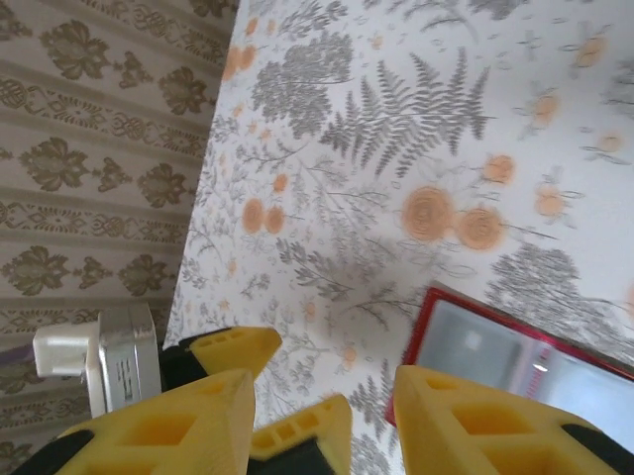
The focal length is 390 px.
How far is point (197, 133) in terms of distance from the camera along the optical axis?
591mm

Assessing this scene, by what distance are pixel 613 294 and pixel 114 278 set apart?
587 mm

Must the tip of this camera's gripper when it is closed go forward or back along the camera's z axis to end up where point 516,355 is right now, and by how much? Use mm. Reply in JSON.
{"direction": "forward", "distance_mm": 130}

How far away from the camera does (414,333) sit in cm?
27.6

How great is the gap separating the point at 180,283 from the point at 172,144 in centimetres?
20.5

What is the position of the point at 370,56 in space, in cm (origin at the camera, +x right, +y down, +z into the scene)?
(4.4, -15.6, 33.2)

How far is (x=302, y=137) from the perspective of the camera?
1.267 feet

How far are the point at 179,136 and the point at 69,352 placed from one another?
1.496ft

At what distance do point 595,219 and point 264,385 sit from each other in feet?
1.05

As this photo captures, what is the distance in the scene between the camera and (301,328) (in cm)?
36.1

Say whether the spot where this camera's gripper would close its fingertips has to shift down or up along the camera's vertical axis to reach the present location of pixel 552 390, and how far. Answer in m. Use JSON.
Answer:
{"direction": "down", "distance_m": 0.048}

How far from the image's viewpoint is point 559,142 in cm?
22.3

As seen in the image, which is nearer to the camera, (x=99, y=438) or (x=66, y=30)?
(x=99, y=438)

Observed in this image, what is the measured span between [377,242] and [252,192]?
0.19 metres

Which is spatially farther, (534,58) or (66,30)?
(66,30)

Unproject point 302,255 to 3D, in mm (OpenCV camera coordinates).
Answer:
(-16, 18, 369)

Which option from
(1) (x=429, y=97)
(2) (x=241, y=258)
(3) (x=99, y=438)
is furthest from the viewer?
(2) (x=241, y=258)

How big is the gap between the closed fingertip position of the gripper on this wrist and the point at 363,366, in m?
0.23

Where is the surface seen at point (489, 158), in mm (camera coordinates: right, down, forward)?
(111, -51, 251)

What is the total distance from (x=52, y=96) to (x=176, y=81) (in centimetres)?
15.8

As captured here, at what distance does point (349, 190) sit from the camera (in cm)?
33.5

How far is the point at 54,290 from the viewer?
0.52 metres

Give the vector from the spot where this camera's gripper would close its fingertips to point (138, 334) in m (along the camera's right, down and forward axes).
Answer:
(-0.082, 0.008, 0.078)

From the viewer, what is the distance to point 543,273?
223 millimetres

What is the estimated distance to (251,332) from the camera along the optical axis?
28.2cm

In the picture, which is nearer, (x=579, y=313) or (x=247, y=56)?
(x=579, y=313)

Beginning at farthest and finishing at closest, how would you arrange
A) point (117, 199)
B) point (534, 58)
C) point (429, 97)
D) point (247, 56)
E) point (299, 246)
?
1. point (117, 199)
2. point (247, 56)
3. point (299, 246)
4. point (429, 97)
5. point (534, 58)
